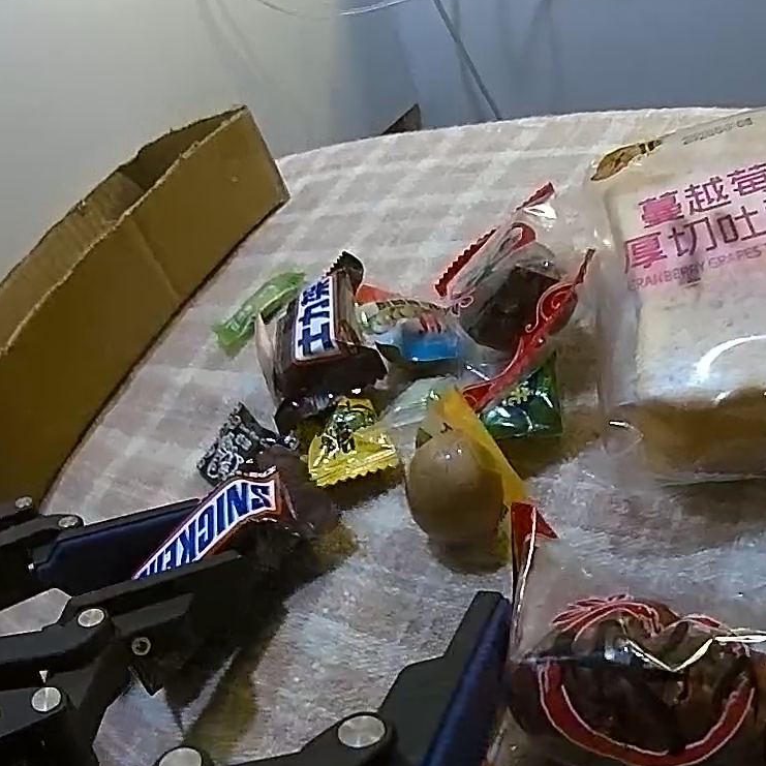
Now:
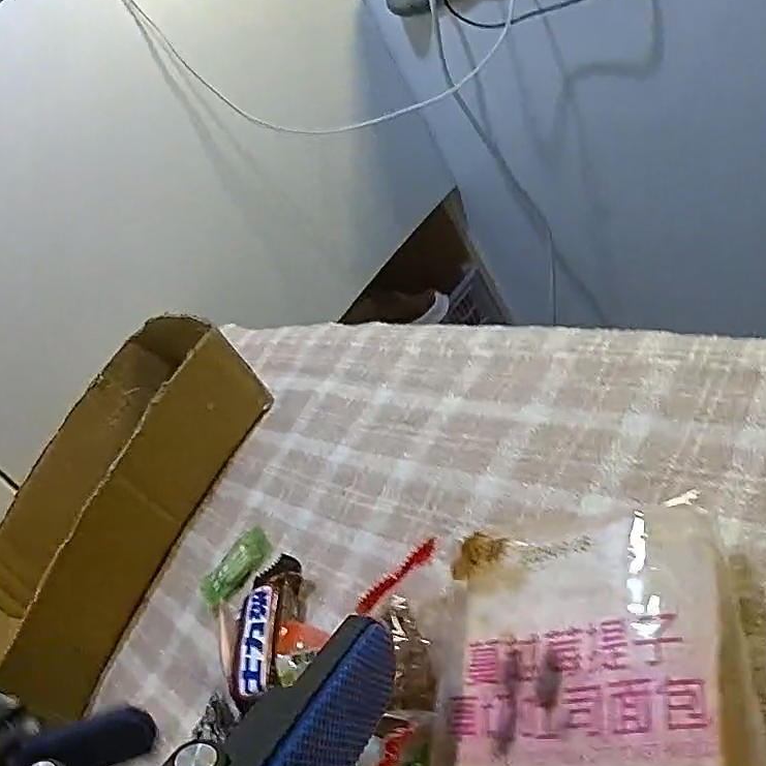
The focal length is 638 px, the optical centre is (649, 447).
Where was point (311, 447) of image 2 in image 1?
[347, 209]
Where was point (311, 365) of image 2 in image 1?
[335, 163]
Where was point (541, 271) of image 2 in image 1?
hidden
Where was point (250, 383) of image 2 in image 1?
[272, 171]
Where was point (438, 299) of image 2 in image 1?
hidden
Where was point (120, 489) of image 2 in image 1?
[129, 239]
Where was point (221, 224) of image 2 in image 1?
[207, 93]
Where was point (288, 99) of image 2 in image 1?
out of view
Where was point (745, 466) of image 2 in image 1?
out of view
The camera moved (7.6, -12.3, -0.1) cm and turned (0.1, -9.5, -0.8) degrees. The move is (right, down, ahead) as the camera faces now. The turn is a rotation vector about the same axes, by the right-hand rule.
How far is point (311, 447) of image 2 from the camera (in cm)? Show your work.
Match in image 1: (347, 209)
Lens distortion: too large to triangulate
Depth ≈ 30.3 cm
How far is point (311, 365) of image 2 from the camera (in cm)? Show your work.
Match in image 1: (335, 163)
Lens distortion: too large to triangulate
Depth ≈ 35.0 cm
